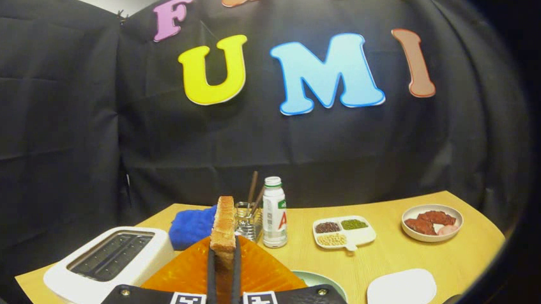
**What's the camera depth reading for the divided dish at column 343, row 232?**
19.9 inches

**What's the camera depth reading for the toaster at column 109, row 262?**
6.7 inches

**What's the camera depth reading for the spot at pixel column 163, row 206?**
35.4 inches

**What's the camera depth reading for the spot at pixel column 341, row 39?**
24.2 inches

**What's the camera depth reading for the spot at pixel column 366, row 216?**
23.6 inches

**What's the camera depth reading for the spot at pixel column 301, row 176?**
28.4 inches

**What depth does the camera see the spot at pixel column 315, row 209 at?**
27.9 inches

